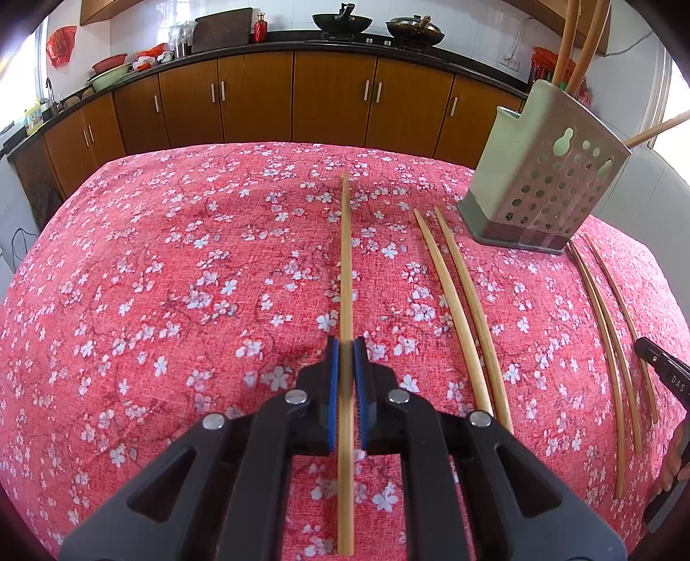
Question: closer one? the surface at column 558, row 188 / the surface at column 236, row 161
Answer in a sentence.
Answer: In the comparison between the surface at column 558, row 188 and the surface at column 236, row 161, the closer to the camera is the surface at column 558, row 188.

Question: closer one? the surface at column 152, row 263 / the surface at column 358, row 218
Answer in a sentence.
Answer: In the comparison between the surface at column 152, row 263 and the surface at column 358, row 218, the closer to the camera is the surface at column 152, row 263.

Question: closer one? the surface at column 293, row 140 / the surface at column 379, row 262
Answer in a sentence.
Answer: In the comparison between the surface at column 293, row 140 and the surface at column 379, row 262, the closer to the camera is the surface at column 379, row 262.

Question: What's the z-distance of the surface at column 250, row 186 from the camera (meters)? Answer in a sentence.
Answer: The surface at column 250, row 186 appears at a camera distance of 0.202 meters.

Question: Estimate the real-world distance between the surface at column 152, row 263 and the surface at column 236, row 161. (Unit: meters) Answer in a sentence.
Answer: Taking depth into account, the surface at column 152, row 263 and the surface at column 236, row 161 are 0.146 meters apart.

